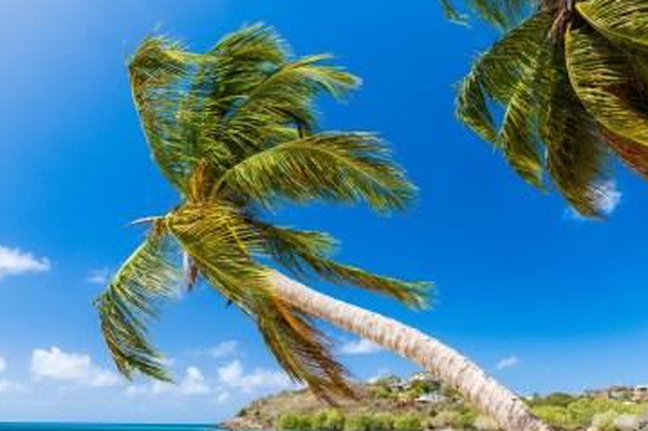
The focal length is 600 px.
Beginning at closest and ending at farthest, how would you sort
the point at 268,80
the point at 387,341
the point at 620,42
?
1. the point at 387,341
2. the point at 620,42
3. the point at 268,80

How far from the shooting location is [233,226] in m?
6.54

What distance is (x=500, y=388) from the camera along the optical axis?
417cm

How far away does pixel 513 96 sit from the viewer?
7.91 m

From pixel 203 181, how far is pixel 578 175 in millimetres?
5000

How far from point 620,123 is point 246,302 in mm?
4368

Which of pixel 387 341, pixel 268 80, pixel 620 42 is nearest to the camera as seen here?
pixel 387 341

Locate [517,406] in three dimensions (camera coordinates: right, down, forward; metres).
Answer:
(1.33, 1.32, 3.95)

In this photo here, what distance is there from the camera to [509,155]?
26.5 feet

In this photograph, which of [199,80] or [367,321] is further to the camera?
[199,80]

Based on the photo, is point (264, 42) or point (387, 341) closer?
point (387, 341)

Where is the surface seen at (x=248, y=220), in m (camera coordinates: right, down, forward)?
(-0.94, 0.08, 7.75)

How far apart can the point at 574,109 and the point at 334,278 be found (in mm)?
3963

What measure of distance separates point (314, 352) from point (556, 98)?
4671 millimetres

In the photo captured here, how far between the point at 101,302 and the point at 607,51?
6.62m

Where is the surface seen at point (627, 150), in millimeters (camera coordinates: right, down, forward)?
(3822, -822, 7289)

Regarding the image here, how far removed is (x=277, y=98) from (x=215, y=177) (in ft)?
4.13

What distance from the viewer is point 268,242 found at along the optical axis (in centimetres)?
776

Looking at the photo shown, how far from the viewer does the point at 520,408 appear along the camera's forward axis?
393 cm

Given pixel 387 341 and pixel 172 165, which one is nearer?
pixel 387 341

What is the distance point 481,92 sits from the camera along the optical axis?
8.26 metres

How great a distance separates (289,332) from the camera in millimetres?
6626

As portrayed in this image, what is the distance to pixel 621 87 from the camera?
716 cm
